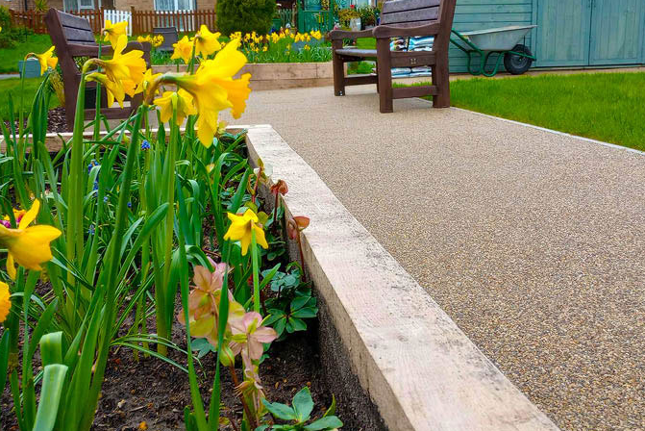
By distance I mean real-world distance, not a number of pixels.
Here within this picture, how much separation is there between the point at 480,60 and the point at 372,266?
417 inches

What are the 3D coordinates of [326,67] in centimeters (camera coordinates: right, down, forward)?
(5, -211, 978)

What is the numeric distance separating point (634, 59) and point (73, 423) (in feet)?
41.6

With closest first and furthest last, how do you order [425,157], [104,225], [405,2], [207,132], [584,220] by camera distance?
1. [207,132]
2. [104,225]
3. [584,220]
4. [425,157]
5. [405,2]

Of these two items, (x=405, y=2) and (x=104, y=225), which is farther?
(x=405, y=2)

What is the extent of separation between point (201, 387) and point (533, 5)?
1117 centimetres

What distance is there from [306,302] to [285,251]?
21.0 inches

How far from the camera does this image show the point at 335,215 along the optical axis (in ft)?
6.24

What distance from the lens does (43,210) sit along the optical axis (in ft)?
4.80

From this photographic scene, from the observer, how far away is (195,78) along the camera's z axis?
38.8 inches

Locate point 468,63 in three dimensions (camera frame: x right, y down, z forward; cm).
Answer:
(238, -249, 1126)

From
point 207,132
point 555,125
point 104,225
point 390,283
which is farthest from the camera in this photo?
point 555,125

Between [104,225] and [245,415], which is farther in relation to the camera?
[104,225]

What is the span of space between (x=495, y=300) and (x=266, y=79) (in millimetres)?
8167

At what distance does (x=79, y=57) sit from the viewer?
4996 mm

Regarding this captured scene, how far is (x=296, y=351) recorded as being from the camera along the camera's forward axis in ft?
5.36

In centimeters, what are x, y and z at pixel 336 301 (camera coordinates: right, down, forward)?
(3, 17, 133)

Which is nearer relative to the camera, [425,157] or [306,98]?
[425,157]

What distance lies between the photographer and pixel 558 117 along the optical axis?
5.26 meters

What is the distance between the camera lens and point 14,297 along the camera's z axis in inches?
52.3

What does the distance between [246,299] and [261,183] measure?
1.09 m

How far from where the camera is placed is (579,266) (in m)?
2.12

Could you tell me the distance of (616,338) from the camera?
1608 millimetres
